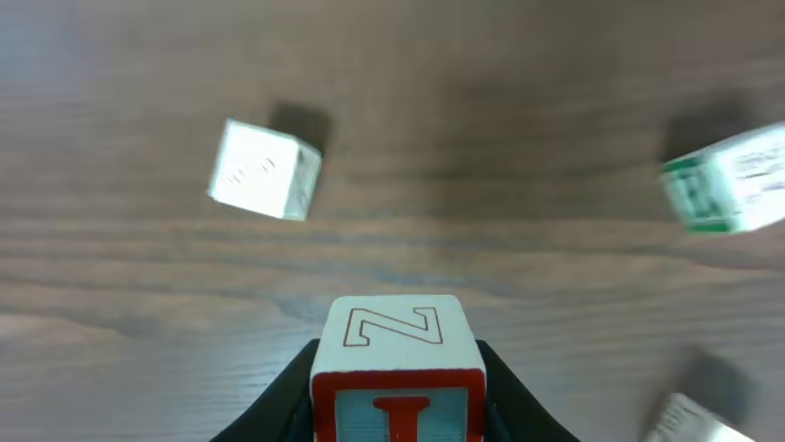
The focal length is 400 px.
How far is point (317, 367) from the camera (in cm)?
6.6
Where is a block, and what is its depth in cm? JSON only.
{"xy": [399, 367], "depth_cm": 6.5}
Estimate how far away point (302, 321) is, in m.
0.182
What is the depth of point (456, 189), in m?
0.177
